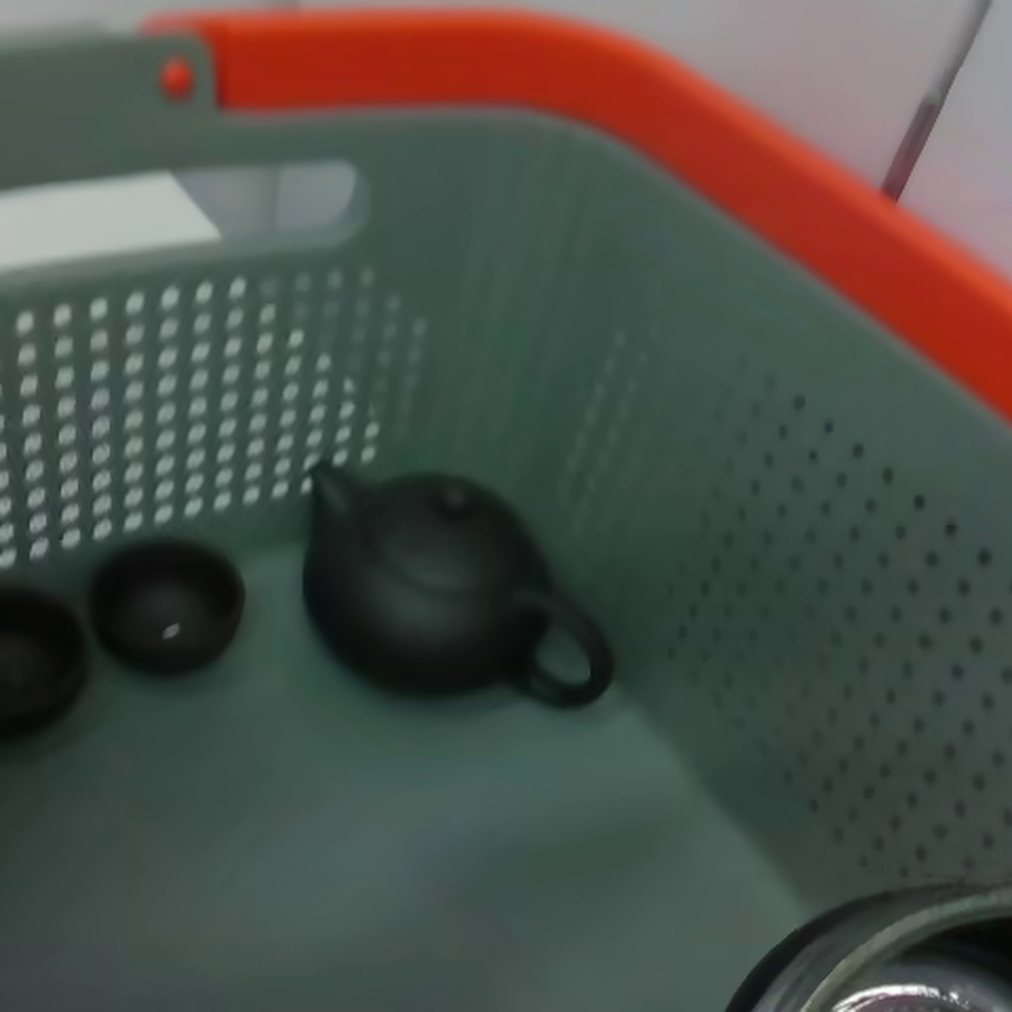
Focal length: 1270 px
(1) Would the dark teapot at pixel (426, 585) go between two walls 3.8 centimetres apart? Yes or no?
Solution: no
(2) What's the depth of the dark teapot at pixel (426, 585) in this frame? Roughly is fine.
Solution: approximately 15 inches
